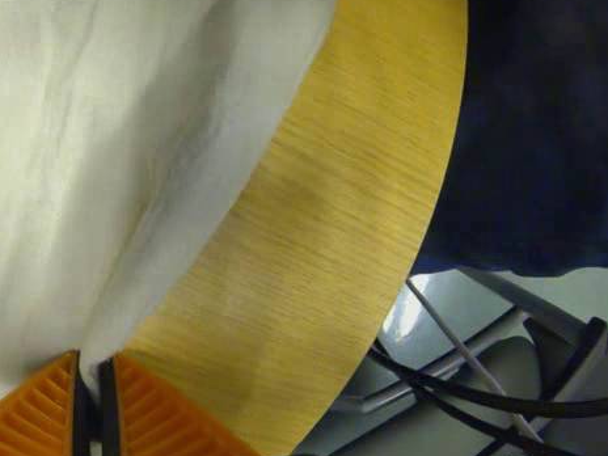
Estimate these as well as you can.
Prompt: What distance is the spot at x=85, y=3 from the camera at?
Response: Around 11.7cm.

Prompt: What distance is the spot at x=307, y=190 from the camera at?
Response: Around 14.9cm.

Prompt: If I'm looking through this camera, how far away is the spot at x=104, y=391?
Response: Around 10.8cm.

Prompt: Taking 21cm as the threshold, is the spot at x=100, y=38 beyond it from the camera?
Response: No.

